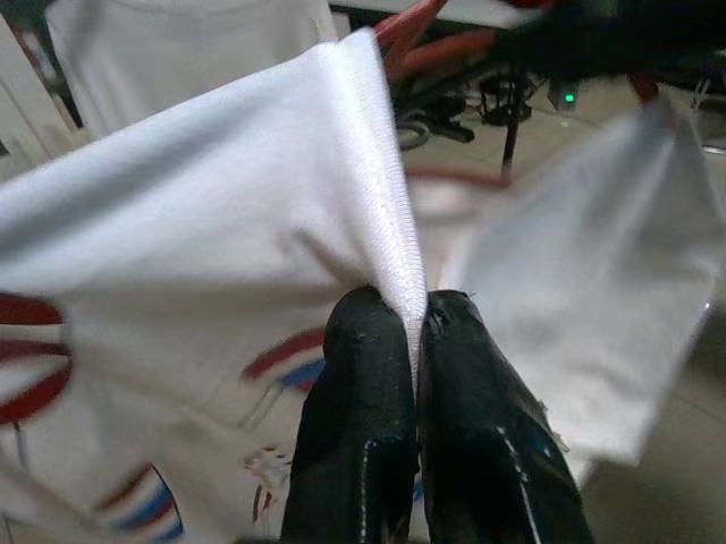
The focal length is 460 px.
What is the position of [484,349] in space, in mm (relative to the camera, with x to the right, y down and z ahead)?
(18, 11, 71)

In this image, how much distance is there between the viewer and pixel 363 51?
0.091m

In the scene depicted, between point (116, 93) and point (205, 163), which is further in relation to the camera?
point (116, 93)

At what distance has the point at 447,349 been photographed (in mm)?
71

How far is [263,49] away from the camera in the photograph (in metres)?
0.612

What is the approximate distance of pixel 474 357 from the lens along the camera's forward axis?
0.225 feet

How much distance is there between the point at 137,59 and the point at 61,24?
0.299 feet

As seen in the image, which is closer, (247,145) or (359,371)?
(359,371)

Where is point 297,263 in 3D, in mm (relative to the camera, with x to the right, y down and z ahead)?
(-15, -3, 102)

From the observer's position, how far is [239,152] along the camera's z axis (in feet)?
0.315

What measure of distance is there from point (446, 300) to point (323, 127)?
0.041 metres

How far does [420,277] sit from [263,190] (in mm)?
39

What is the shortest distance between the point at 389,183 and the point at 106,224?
6.3cm

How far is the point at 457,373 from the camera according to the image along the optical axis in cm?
6.6

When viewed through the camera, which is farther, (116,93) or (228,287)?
(116,93)

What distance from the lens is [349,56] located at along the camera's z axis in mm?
90

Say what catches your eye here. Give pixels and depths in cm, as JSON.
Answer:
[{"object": "shirt", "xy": [374, 149], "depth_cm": 8.5}]

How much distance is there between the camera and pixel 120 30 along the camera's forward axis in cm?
59.4
